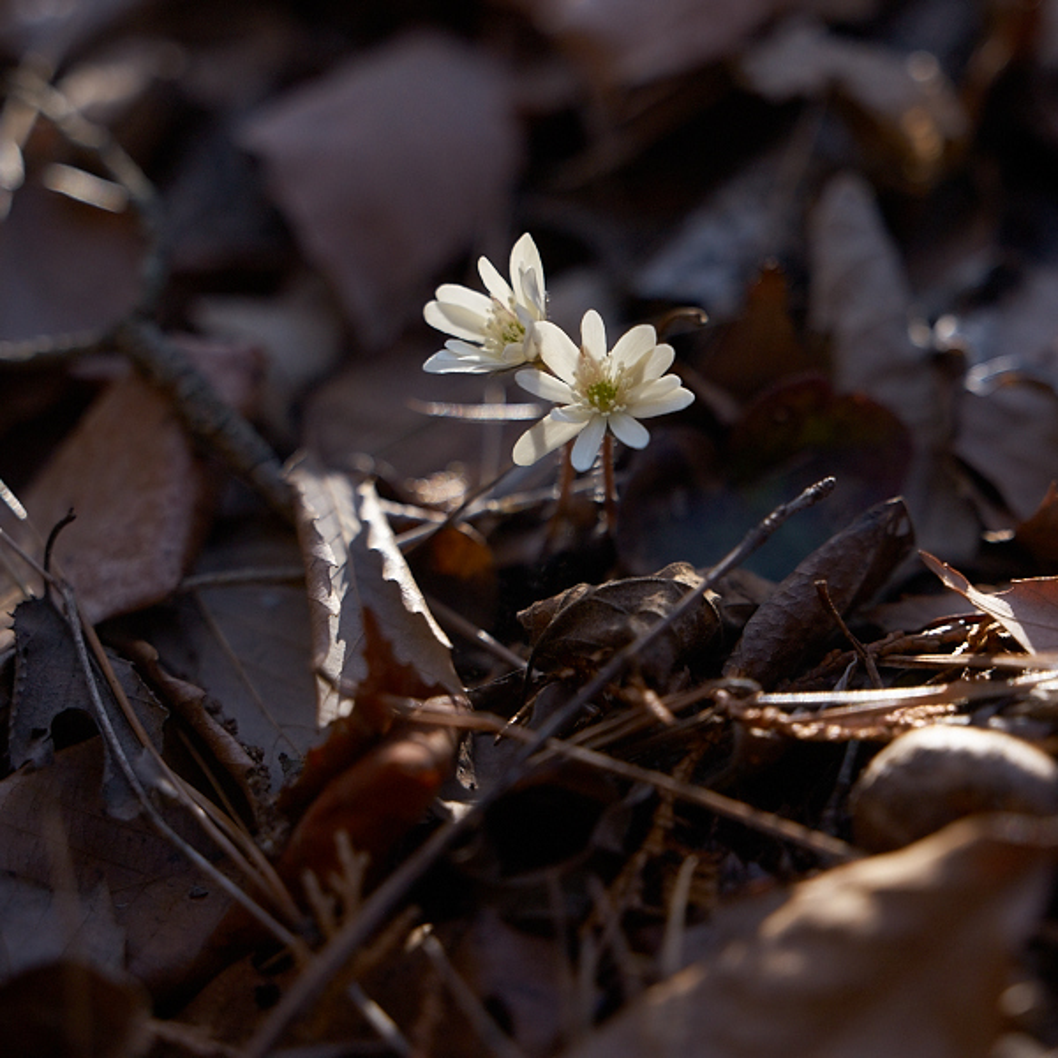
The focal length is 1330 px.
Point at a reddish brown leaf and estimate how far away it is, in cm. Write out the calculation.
Position in the image: (392, 168)
Opposite edges: (346, 309), (448, 37)
Apparent size = sqrt((448 - 346)^2 + (309 - 37)^2) = 290 px
Physical size ≈ 4.6 cm
Distance = focal length * physical size / apparent size = 1330 * 4.6 / 290 = 21.1 cm
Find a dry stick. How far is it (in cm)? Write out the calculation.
Position in the image: (145, 796)
Opposite edges: (64, 584), (293, 947)
Apparent size = sqrt((293 - 64)^2 + (947 - 584)^2) = 429 px
Physical size ≈ 3.6 cm
Distance = focal length * physical size / apparent size = 1330 * 3.6 / 429 = 11.2 cm
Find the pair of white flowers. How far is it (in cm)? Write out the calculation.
Position in the image: (568, 365)
Opposite edges: (438, 291), (656, 415)
Apparent size = sqrt((656 - 438)^2 + (415 - 291)^2) = 251 px
Physical size ≈ 2.3 cm
Distance = focal length * physical size / apparent size = 1330 * 2.3 / 251 = 12.2 cm
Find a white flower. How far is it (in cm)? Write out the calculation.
Position in the image: (598, 390)
Opposite edges: (515, 445), (672, 353)
Apparent size = sqrt((672 - 515)^2 + (445 - 353)^2) = 182 px
Physical size ≈ 1.7 cm
Distance = focal length * physical size / apparent size = 1330 * 1.7 / 182 = 12.4 cm
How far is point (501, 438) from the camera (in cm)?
17.5
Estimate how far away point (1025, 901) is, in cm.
9.0
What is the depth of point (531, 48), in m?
0.235
